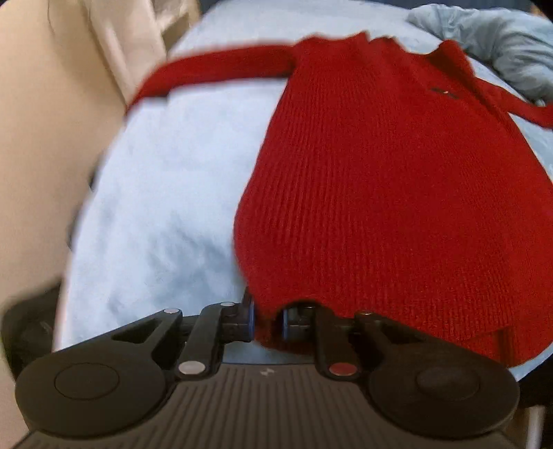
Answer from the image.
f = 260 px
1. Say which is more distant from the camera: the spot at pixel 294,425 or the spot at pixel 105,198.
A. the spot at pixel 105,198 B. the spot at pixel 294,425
A. the spot at pixel 105,198
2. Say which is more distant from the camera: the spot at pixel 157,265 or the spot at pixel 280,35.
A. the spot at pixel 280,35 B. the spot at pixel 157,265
A. the spot at pixel 280,35
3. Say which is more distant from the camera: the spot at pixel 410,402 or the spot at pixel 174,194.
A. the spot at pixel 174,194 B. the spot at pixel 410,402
A. the spot at pixel 174,194
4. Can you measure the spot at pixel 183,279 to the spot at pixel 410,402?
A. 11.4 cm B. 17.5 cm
B. 17.5 cm
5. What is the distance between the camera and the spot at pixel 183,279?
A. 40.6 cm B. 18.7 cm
B. 18.7 cm
